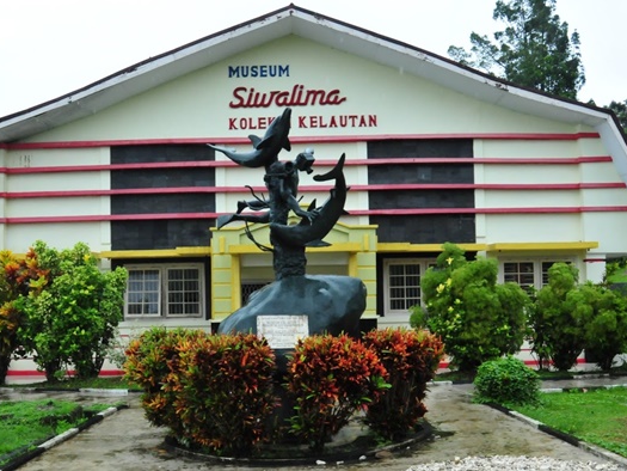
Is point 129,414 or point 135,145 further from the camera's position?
point 135,145

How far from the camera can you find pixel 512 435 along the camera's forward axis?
11.2 metres

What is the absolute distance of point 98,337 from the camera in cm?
1898

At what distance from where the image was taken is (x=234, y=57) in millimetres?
23590

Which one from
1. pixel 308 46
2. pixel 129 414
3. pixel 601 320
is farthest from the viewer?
pixel 308 46

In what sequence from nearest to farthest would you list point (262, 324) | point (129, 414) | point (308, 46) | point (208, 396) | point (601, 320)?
point (208, 396) < point (262, 324) < point (129, 414) < point (601, 320) < point (308, 46)

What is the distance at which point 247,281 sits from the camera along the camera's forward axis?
23.1 m

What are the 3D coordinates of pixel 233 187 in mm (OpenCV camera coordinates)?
(-2454, -1483, 23402)

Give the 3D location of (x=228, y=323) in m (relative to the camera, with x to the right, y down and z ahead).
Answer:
(-1.35, 1.40, 12.19)

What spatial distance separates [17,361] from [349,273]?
401 inches

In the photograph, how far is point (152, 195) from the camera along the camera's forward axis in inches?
928

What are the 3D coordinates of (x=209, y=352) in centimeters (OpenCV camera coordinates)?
(-132, 148, 969)

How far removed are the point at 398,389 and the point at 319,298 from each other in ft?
6.43

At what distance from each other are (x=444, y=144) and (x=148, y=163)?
9.22 m

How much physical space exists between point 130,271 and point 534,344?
12111mm

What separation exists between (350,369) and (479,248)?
46.8 ft

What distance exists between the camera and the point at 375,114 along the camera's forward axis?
23746mm

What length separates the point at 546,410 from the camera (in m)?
13.2

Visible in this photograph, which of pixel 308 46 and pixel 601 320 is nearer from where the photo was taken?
pixel 601 320

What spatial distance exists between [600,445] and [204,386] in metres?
5.18

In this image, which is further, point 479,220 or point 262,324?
point 479,220

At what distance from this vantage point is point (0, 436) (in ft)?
37.0

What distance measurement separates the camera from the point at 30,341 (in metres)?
18.7
